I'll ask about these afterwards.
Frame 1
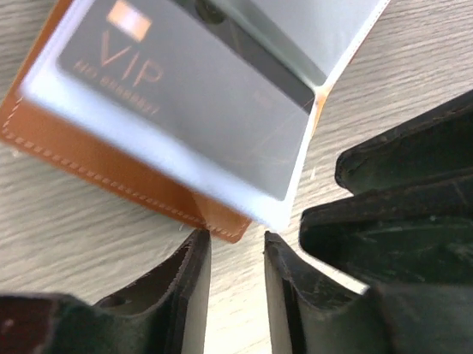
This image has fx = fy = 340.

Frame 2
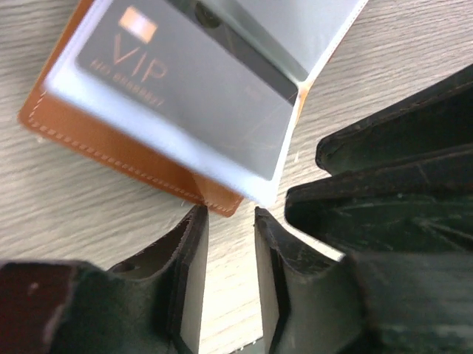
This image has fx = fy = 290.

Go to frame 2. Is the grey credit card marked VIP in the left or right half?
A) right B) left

B

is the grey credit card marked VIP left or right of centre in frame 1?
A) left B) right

A

